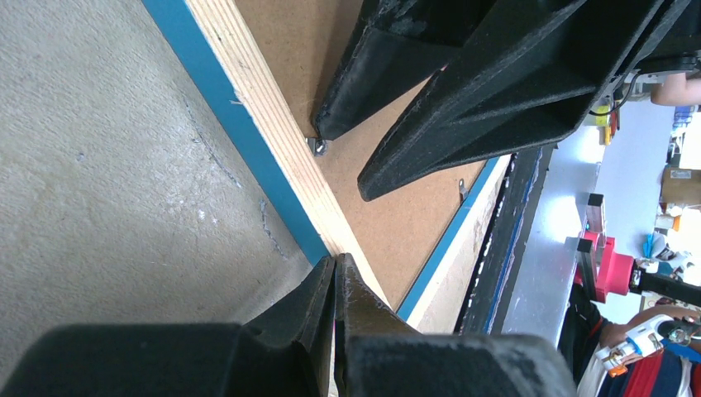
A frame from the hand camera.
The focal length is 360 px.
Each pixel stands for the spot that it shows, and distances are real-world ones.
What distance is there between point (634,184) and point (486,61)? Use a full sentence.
Point (634,184) and point (486,61) are 105.6 inches apart.

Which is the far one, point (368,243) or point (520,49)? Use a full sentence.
Out of point (368,243) and point (520,49), the one further from the camera is point (368,243).

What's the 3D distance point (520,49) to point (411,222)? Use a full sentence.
Point (520,49) and point (411,222) are 5.7 inches apart.

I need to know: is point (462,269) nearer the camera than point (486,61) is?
nope

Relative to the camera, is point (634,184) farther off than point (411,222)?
yep

